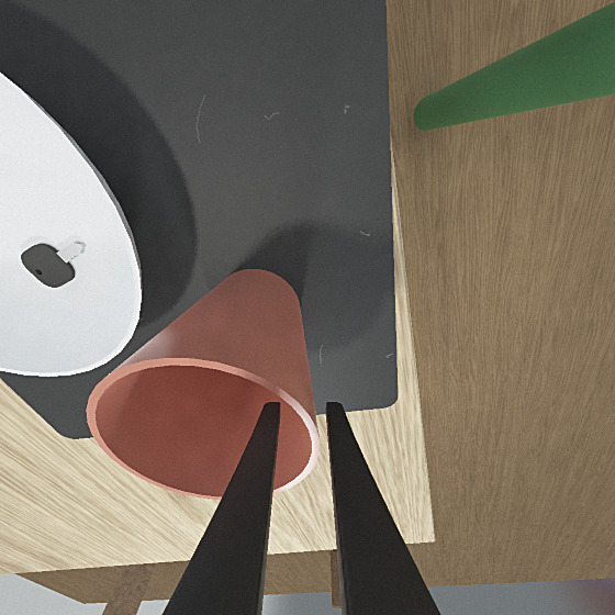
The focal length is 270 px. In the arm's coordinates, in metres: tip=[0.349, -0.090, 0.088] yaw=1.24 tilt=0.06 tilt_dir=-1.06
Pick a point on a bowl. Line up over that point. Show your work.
Bowl: at (59, 220)
Where the gripper would land: (304, 387)
Error right in the image ≈ -0.151 m
Error up in the image ≈ 0.053 m
Image right, in the arm's axes = (cos(yaw), sin(yaw)) = (cos(1.24), sin(1.24)) = (0.325, 0.946)
Image up, in the arm's axes = (-sin(yaw), cos(yaw)) = (-0.946, 0.325)
Move = error right × image right + error up × image up = -0.151 × (0.325, 0.946) + 0.053 × (-0.946, 0.325) = (-0.099, -0.126) m
Target = tip + move = (0.349, -0.090) + (-0.099, -0.126) = (0.250, -0.216) m
Distance to move = √((-0.099)² + (-0.126)²) = 0.160 m
Lined up before moving (within 0.02 m)? 0.160 ≥ 0.02, so no
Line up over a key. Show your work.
Key: at (52, 263)
Where the gripper would land: (304, 387)
Error right in the image ≈ -0.166 m
Error up in the image ≈ 0.027 m
Image right, in the arm's axes = (cos(yaw), sin(yaw)) = (cos(1.24), sin(1.24)) = (0.325, 0.946)
Image up, in the arm's axes = (-sin(yaw), cos(yaw)) = (-0.946, 0.325)
Move = error right × image right + error up × image up = -0.166 × (0.325, 0.946) + 0.027 × (-0.946, 0.325) = (-0.079, -0.148) m
Target = tip + move = (0.349, -0.090) + (-0.079, -0.148) = (0.270, -0.238) m
Distance to move = √((-0.079)² + (-0.148)²) = 0.168 m
Lined up before moving (within 0.02 m)? 0.168 ≥ 0.02, so no
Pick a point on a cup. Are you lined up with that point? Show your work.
Cup: at (208, 406)
Where the gripper would land: (304, 387)
Error right in the image ≈ -0.057 m
Error up in the image ≈ -0.038 m
Image right, in the arm's axes = (cos(yaw), sin(yaw)) = (cos(1.24), sin(1.24)) = (0.325, 0.946)
Image up, in the arm's axes = (-sin(yaw), cos(yaw)) = (-0.946, 0.325)
Move = error right × image right + error up × image up = -0.057 × (0.325, 0.946) + (-0.038) × (-0.946, 0.325) = (0.017, -0.066) m
Target = tip + move = (0.349, -0.090) + (0.017, -0.066) = (0.366, -0.156) m
Distance to move = √(0.017² + (-0.066)²) = 0.068 m
Lined up (within 0.02 m)? 0.068 ≥ 0.02, so no
